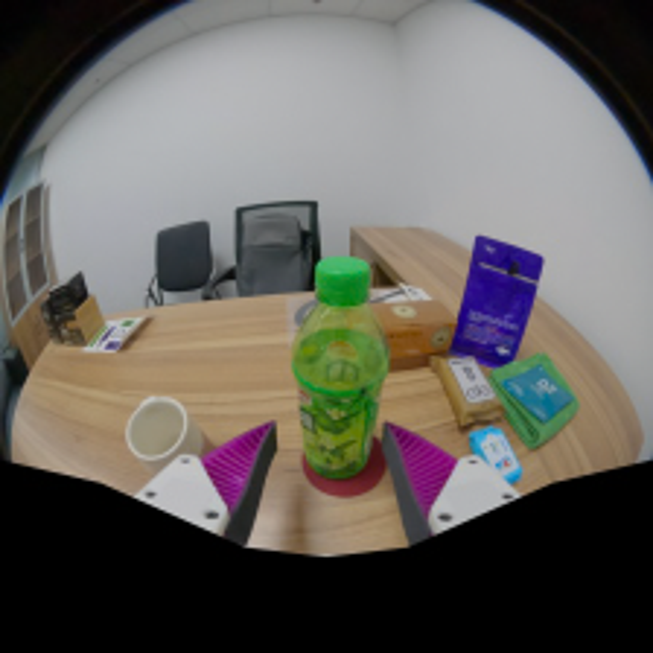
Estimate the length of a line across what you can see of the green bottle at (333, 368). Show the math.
Physical size ≈ 5.7 cm
Edge pixels: (292, 368), (386, 368)
Size in the image = 386 - 292 = 94 px
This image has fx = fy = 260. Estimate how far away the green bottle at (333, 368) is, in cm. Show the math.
Distance from the camera = focal length × physical size / size in the image = 260 × 5.7 / 94 = 15.8 cm
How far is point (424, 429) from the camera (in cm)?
26.6
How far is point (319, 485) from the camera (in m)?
0.21
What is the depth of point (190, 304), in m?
0.55
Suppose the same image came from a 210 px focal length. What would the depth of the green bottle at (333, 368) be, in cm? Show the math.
Distance from the camera = focal length × physical size / size in the image = 210 × 5.7 / 94 = 12.7 cm
